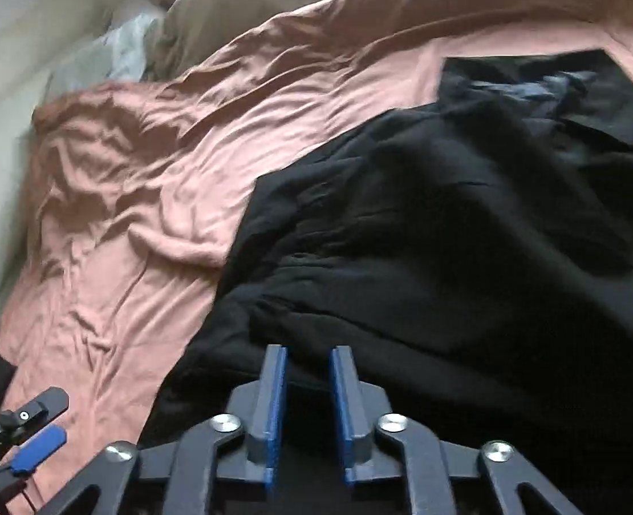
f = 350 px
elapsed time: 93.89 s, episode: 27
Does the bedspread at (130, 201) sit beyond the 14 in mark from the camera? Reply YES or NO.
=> YES
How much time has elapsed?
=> 93.89 s
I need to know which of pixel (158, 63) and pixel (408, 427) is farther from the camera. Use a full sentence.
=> As for pixel (158, 63) and pixel (408, 427), the farther away is pixel (158, 63).
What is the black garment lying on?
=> The black garment is lying on a pink cloth.
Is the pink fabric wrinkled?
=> Yes, it is wrinkled.
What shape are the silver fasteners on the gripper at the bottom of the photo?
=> The silver fasteners are round.
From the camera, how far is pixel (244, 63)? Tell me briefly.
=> The depth at pixel (244, 63) is 25.0 in.
